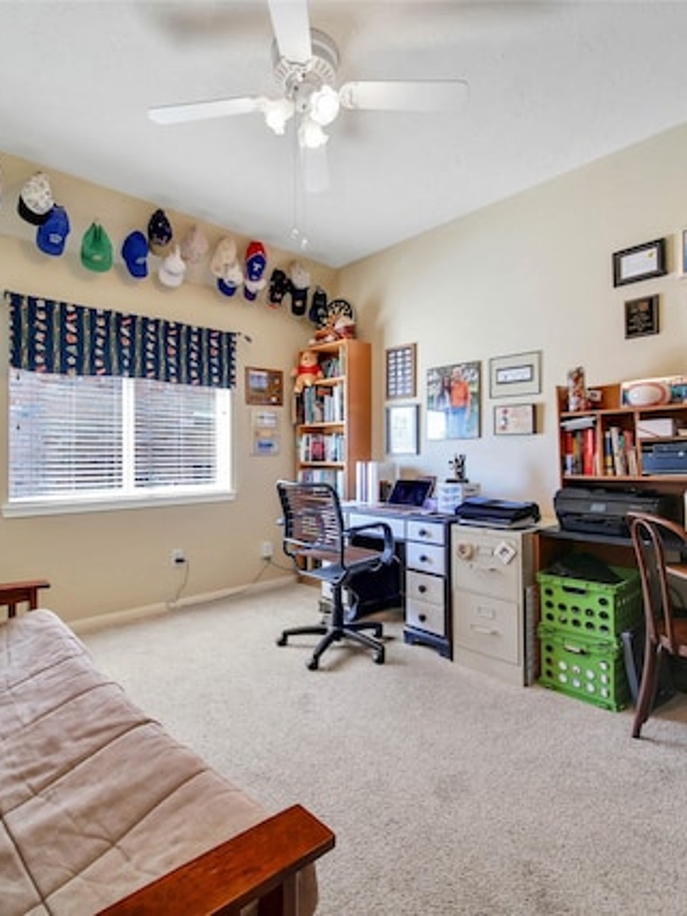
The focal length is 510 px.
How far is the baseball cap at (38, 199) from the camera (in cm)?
274.4
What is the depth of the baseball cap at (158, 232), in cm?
323.1
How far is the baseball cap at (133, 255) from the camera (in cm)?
314.1
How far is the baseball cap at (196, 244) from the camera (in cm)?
339.1
